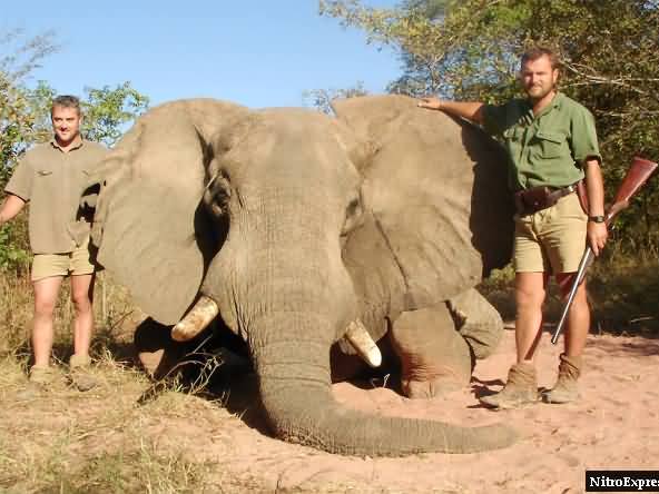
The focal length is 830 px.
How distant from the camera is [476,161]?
6013mm

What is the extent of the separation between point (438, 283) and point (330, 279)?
4.06 ft

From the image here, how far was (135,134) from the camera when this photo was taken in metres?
6.21

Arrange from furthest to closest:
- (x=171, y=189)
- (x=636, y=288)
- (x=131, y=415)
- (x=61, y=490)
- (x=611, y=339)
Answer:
(x=636, y=288) > (x=611, y=339) > (x=171, y=189) > (x=131, y=415) > (x=61, y=490)

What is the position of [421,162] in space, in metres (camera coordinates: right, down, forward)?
(0.66, -0.61, 6.02)

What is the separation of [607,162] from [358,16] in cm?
700

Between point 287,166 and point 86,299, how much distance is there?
2276 millimetres

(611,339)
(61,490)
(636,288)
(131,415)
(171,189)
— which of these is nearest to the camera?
(61,490)

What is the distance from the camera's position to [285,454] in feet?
14.3

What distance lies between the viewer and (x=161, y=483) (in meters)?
3.74

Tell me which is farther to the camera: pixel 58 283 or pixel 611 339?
pixel 611 339

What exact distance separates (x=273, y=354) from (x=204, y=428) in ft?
2.43

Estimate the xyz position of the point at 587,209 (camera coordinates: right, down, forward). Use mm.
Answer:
(1646, -238, 5326)

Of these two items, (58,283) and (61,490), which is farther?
(58,283)

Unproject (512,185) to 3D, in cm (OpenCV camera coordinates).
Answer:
(121, -41, 552)

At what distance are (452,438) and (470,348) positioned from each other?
281 centimetres

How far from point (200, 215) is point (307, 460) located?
87.3 inches

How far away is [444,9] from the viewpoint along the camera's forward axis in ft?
88.0

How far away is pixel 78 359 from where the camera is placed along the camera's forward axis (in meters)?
6.40

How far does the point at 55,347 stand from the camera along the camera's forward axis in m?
7.85

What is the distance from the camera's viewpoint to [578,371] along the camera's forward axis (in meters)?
5.51

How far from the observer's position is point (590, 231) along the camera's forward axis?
524 centimetres

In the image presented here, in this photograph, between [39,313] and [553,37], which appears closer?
[39,313]
